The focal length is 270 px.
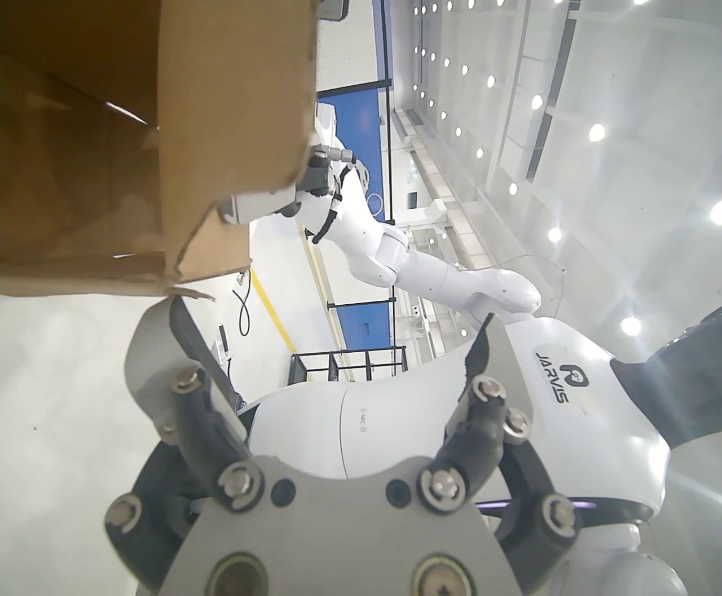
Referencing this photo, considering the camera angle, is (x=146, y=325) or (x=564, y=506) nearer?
(x=564, y=506)

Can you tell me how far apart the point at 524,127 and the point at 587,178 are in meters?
1.470

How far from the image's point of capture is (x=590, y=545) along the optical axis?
275mm

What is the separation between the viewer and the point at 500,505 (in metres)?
0.333

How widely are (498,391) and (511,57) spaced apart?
643.9 cm

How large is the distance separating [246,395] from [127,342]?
5.246 ft

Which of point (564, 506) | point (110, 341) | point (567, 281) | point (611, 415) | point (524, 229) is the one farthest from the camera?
point (524, 229)

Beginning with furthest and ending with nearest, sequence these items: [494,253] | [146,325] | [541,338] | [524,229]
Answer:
[494,253]
[524,229]
[541,338]
[146,325]

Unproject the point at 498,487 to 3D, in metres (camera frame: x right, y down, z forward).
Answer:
(0.193, 0.232, 0.326)

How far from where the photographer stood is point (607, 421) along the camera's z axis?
298mm

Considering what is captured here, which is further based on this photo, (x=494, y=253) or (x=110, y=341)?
(x=494, y=253)

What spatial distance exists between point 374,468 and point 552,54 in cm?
583.5

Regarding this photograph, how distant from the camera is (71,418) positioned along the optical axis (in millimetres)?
215

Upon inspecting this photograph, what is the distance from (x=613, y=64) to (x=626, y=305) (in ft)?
10.047

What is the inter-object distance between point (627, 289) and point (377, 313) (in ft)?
11.307

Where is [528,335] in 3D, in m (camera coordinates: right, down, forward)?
(0.276, 0.049, 0.397)

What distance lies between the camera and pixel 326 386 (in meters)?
0.530

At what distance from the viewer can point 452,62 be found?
5.539 metres

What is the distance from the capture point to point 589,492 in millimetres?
276

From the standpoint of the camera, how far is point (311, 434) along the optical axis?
17.93 inches

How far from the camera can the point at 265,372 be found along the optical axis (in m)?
2.050

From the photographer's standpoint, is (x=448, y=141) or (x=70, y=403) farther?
(x=448, y=141)

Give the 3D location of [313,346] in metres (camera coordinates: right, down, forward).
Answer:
(-0.414, 0.567, 3.546)
